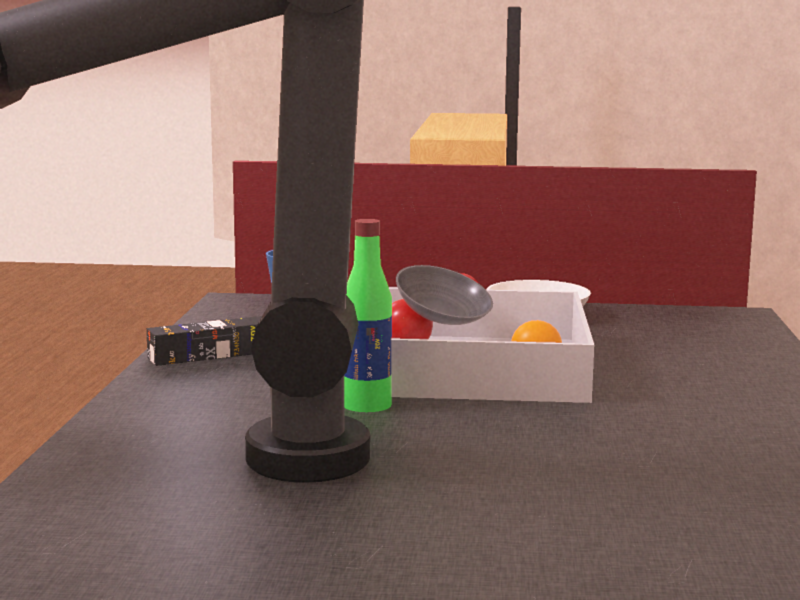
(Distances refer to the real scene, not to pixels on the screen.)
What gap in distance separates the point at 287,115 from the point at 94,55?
0.658 ft

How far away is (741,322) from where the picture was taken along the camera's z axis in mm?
1950

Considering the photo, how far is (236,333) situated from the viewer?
5.672 ft

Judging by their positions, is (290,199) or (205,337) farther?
(205,337)

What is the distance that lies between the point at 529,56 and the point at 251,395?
4.318 m

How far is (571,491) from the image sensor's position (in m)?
1.256

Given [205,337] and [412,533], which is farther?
[205,337]

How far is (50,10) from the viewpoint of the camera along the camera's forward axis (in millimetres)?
1213

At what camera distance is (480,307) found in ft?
5.715

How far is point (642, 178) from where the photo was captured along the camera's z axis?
2.279 meters

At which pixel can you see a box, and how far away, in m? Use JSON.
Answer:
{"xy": [201, 340], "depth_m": 1.708}

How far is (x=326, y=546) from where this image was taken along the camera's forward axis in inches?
44.19

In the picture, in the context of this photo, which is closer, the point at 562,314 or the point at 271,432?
the point at 271,432

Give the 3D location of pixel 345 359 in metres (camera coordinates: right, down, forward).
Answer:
(-0.055, 0.060, 1.251)

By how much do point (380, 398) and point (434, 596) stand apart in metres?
0.492

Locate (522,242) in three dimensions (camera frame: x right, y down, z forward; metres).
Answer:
(0.232, -0.109, 2.326)

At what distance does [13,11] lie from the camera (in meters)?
1.229

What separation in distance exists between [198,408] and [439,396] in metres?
0.301
